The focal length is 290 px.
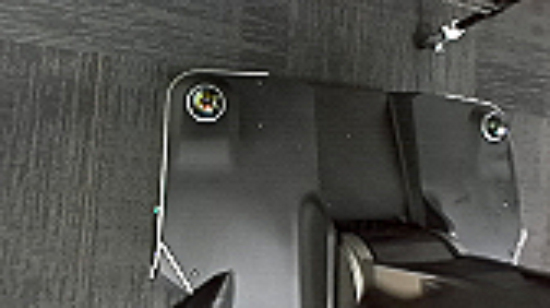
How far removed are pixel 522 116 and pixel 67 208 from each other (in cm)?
133.7

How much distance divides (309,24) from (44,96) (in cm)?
63.6

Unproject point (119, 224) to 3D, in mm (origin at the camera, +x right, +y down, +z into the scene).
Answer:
(-324, 133, 626)

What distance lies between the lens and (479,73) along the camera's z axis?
3.059 feet

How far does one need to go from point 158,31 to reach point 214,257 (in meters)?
0.537

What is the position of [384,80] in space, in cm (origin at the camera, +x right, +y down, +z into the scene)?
(32.3, -23.3, 83.2)

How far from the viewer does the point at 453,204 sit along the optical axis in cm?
51.3

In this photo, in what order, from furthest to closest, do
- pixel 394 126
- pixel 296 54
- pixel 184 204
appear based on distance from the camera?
1. pixel 296 54
2. pixel 394 126
3. pixel 184 204

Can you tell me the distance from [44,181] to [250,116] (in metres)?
0.467

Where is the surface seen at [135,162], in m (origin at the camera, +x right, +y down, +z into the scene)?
(-0.295, 0.000, 0.640)

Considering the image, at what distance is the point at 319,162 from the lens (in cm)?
49.3

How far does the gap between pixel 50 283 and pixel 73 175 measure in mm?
221

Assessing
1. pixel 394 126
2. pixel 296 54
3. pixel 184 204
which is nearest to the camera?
pixel 184 204

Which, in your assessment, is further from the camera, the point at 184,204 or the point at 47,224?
the point at 47,224

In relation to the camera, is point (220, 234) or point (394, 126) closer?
point (220, 234)

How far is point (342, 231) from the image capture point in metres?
0.417

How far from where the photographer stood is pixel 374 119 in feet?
1.797

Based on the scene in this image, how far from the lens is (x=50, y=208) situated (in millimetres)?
591

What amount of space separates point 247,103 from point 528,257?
1.102 meters

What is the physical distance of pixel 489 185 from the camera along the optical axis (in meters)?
0.545

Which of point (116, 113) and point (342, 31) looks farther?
point (342, 31)

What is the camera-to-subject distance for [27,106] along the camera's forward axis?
1.928ft

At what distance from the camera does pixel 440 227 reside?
18.74 inches
